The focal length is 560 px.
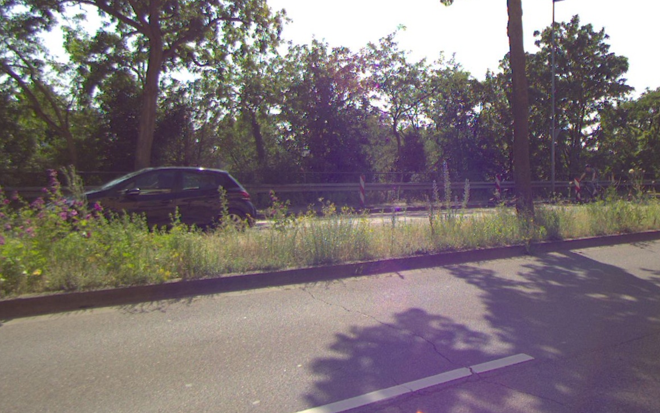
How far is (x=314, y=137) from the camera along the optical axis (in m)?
24.5

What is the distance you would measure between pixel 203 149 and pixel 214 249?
16560mm

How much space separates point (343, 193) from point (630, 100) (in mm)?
28305

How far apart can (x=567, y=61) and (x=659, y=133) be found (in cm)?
795

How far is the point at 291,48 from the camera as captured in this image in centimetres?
2502

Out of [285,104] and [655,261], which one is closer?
[655,261]

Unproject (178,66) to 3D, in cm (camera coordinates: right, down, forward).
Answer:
(-640, -573, 2422)

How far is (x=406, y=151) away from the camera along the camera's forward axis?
89.4ft

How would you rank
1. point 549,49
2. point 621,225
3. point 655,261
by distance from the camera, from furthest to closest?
1. point 549,49
2. point 621,225
3. point 655,261

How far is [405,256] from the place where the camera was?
772cm

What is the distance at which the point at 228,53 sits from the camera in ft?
76.0

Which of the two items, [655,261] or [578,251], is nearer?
[655,261]

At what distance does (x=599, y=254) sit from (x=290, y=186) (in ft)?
47.6

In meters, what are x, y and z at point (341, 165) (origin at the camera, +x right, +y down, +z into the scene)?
(0.57, -1.83, 25.77)

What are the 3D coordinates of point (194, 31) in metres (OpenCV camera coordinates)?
(-4.24, -5.32, 17.86)

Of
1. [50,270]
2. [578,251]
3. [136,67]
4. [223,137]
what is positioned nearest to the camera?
[50,270]

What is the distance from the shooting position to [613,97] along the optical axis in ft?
111

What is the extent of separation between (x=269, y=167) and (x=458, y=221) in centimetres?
1187

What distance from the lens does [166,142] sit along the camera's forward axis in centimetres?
2155

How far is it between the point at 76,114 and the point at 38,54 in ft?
8.97

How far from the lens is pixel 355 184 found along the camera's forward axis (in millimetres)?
23285

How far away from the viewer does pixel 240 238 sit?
8.56 m

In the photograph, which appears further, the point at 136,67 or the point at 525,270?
the point at 136,67
